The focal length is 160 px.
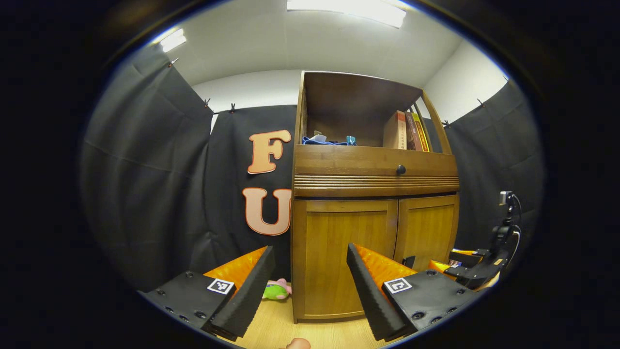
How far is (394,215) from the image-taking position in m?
0.360

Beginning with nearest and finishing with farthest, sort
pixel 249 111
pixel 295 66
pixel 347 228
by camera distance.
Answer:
1. pixel 347 228
2. pixel 249 111
3. pixel 295 66

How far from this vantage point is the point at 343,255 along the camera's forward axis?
340mm

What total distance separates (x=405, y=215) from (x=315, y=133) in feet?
1.878

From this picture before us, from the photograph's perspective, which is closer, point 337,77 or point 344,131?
point 337,77

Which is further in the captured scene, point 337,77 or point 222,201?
point 222,201

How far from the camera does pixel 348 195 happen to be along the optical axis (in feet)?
1.192

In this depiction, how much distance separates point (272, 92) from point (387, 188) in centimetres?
199.3

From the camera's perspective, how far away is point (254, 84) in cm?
177.9

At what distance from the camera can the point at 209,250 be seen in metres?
0.668

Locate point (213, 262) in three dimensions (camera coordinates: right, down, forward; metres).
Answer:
(-0.568, 0.581, 0.652)

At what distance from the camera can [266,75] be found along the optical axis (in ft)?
5.926

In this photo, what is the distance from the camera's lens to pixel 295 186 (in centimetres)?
37.1

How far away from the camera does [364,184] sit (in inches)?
14.51

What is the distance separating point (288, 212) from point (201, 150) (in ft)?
2.376

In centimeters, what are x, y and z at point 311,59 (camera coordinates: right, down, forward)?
(3.8, -195.6, 166.5)

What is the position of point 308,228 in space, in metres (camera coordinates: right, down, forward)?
(-0.001, 0.140, 0.353)

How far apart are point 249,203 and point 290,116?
761 mm

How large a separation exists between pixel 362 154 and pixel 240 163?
0.804 meters

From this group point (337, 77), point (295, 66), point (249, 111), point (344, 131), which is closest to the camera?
point (337, 77)

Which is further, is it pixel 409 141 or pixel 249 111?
pixel 249 111

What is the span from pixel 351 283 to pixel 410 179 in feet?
1.227

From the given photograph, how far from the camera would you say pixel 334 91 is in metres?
0.665
